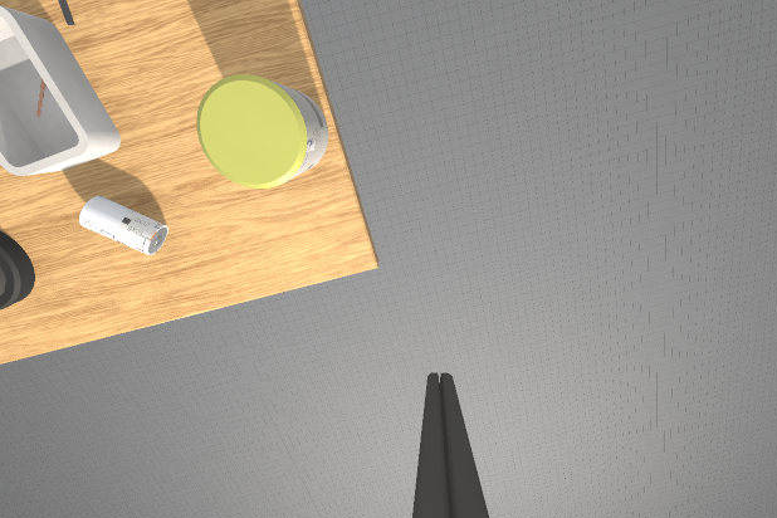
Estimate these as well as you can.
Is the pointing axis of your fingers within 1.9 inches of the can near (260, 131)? no
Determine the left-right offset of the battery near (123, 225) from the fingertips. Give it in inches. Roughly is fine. left 11
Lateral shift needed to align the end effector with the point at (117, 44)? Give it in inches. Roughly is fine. left 10
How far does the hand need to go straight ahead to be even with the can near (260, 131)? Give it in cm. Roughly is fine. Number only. 20
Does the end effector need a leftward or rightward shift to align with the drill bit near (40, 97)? left
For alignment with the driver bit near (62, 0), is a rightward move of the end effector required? no
